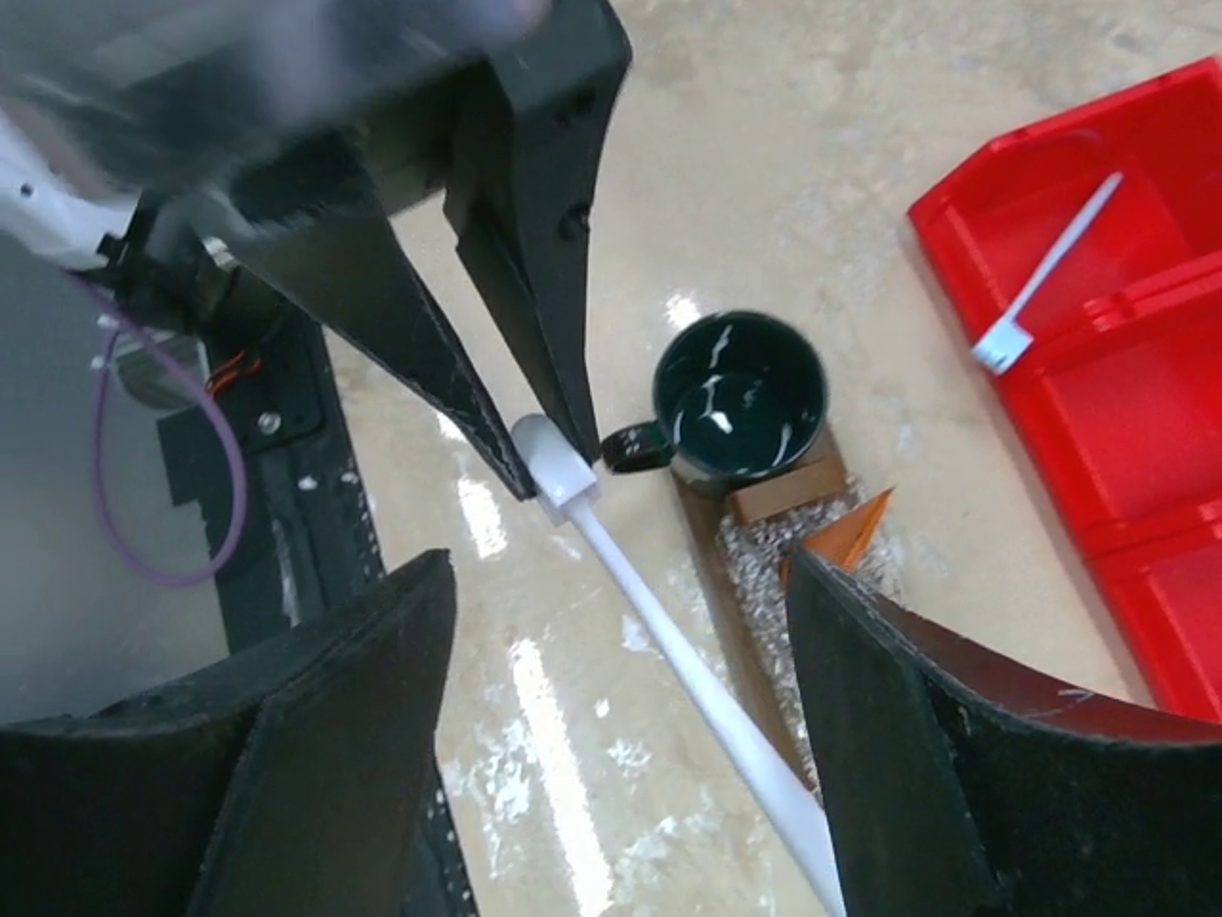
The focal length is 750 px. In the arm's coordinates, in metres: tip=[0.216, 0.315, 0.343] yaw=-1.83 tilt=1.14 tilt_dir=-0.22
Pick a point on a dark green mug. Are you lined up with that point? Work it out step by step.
Dark green mug: pixel (739, 381)
Spot straight below the gripper: (635, 587)
Error right in the image ~ 0.049 m
Error up in the image ~ 0.148 m
Image right, in the arm's axes = (cos(yaw), sin(yaw)) = (cos(-1.83), sin(-1.83)) = (-0.256, -0.967)
Image up, in the arm's axes = (-sin(yaw), cos(yaw)) = (0.967, -0.256)
Move = error right * image right + error up * image up = 0.049 * (-0.256, -0.967) + 0.148 * (0.967, -0.256) = (0.131, -0.085) m
New position = tip + move = (0.216, 0.315) + (0.131, -0.085) = (0.347, 0.230) m
Length of the move = sqrt(0.131**2 + (-0.085)**2) = 0.156 m
Lined up (within 0.02 m)? 0.156 >= 0.02, so no
